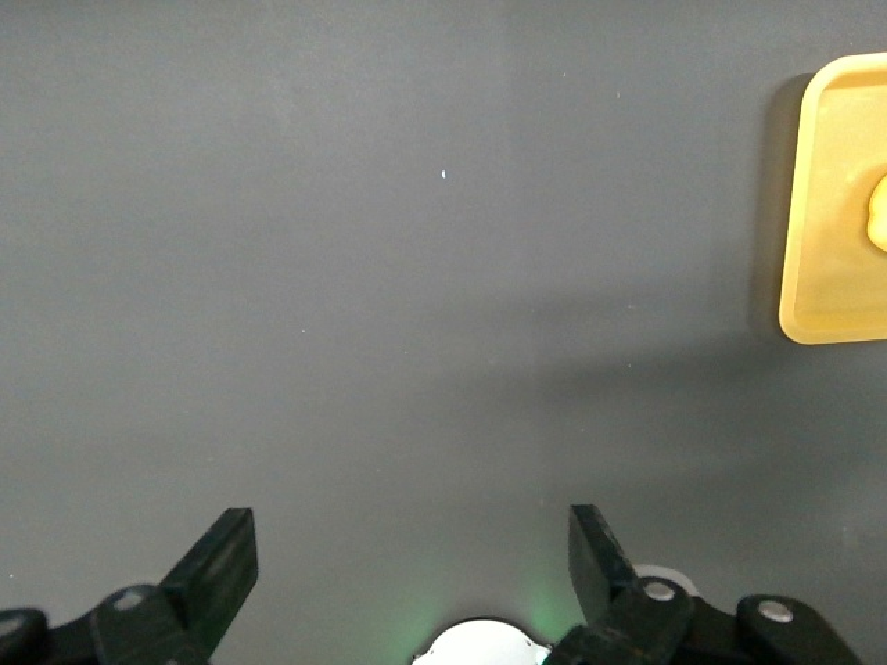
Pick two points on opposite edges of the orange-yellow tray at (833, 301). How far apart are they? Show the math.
Actual size ≈ 25.9 cm
Opposite edges: (832, 63), (832, 341)
Size in the image = 341 - 63 = 278 px
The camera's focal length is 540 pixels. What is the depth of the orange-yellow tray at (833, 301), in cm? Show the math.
Distance from the camera = focal length × actual size / size in the image = 540 × 25.9 / 278 = 50.3 cm
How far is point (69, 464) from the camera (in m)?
0.630
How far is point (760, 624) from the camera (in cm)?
9.3
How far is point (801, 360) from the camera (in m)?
0.575
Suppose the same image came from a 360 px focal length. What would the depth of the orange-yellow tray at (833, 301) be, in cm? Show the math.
Distance from the camera = focal length × actual size / size in the image = 360 × 25.9 / 278 = 33.5 cm
